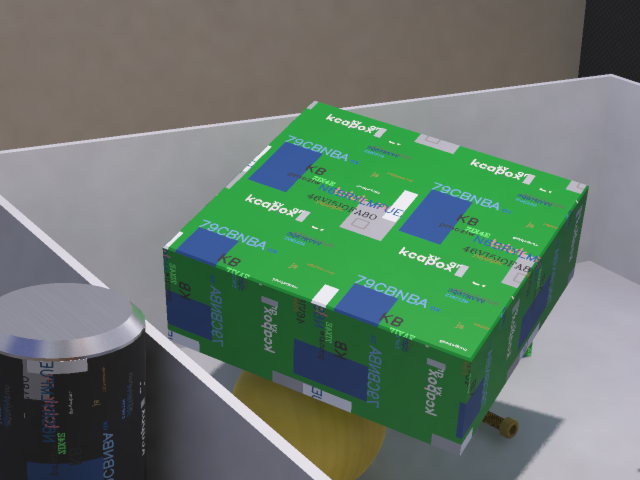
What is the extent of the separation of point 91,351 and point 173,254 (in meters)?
0.125

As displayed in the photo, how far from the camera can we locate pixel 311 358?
0.532 meters

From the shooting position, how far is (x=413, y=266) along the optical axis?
0.532 metres

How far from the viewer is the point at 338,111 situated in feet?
2.022

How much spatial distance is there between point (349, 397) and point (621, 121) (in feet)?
1.157

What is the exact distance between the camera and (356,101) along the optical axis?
3.982 meters

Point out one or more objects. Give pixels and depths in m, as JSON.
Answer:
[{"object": "box", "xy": [376, 271], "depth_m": 0.529}]

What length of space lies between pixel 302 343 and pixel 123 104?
9.997 ft

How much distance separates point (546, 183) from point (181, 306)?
15.9cm

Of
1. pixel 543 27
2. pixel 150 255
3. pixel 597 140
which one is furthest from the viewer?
pixel 543 27

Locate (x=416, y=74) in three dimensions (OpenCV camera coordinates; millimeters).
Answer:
(285, -488, 4092)

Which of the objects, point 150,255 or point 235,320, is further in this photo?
point 150,255

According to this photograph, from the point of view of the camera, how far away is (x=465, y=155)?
1.940ft

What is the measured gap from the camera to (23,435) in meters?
0.423

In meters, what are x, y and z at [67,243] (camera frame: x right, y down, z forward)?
(-0.121, 0.002, 0.664)

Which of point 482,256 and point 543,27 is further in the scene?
point 543,27

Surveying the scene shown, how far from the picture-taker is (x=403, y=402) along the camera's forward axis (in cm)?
52.0

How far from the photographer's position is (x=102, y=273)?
2.229ft
